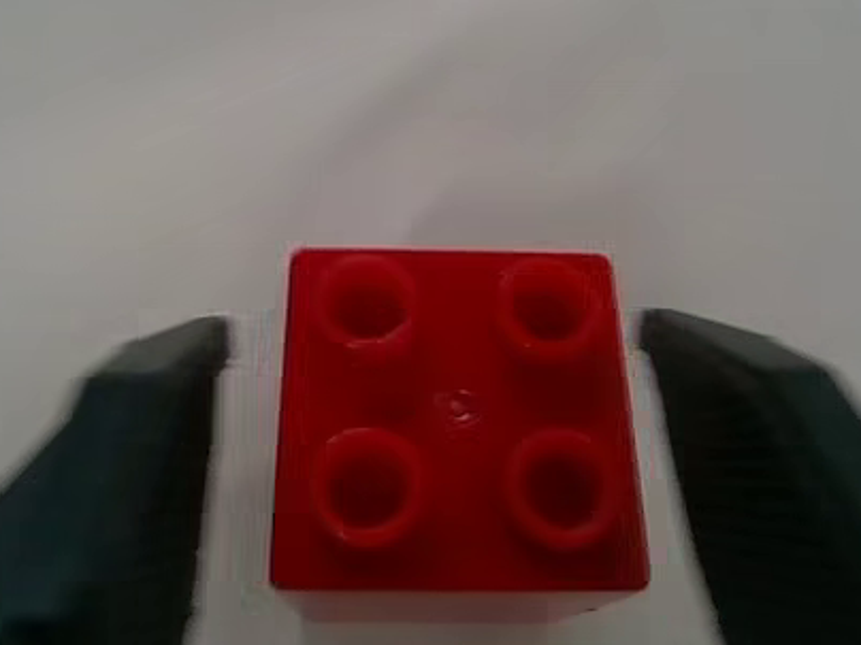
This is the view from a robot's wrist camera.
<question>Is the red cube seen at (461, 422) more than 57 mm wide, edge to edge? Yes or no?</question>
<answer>no</answer>
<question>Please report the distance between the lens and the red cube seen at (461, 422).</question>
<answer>8.7 cm</answer>
